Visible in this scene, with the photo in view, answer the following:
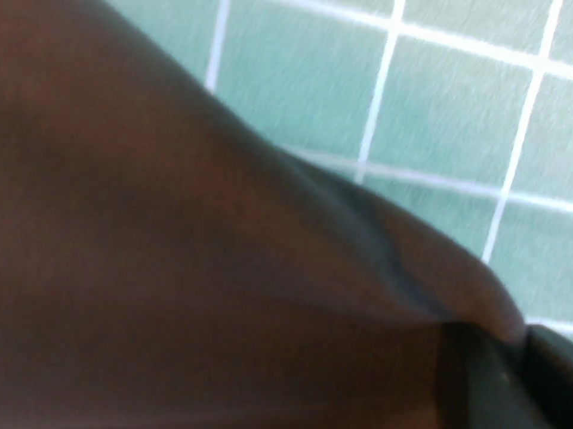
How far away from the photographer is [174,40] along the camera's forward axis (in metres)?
0.15

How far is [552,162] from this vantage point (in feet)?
0.58

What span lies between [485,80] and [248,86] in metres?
0.07

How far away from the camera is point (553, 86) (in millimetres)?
174

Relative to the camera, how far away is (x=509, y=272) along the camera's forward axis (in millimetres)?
182

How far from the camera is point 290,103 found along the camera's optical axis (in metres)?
0.16

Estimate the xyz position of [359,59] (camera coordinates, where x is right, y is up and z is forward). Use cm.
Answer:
(2.2, 4.6, 16.1)

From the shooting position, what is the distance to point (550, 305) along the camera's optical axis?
18.6 centimetres

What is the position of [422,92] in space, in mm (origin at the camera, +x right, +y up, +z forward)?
(42, 38, 166)

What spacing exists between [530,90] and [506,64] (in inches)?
0.49

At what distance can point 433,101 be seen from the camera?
6.60 inches

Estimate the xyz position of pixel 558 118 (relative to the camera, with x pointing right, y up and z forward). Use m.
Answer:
(0.089, 0.031, 0.176)

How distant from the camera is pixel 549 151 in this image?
0.18m

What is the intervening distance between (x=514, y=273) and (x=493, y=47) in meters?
0.07

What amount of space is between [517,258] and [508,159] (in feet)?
0.11

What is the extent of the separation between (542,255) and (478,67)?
0.07 meters

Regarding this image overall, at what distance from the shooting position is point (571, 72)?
0.571ft

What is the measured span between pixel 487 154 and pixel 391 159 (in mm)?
33
